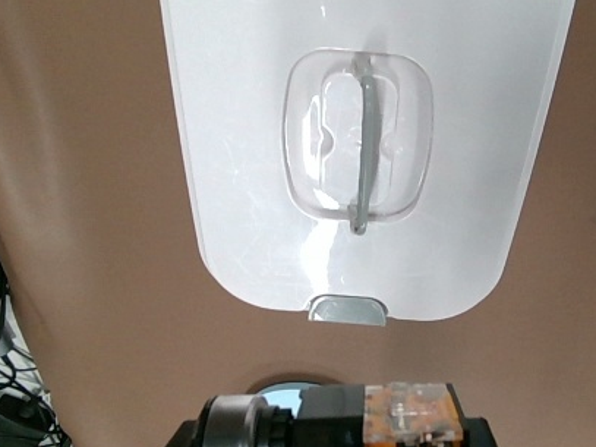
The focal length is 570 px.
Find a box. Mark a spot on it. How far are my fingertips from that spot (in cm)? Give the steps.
Where the fingertips would meet: pixel (333, 440), depth ≈ 16.4 cm
Box: pixel (236, 28), depth ≈ 33.0 cm
Forward = object depth - fingertip depth = 33.0 - 16.4 = 16.6 cm
Right of the fingertips ≈ -6.8 cm
Down from the fingertips ≈ -18.0 cm
Straight-line distance = √(forward² + right² + down²) = √(16.6² + (-6.8)² + (-18.0)²) = 25.4 cm
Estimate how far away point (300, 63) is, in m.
0.343
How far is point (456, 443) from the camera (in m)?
0.137
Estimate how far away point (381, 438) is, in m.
0.135
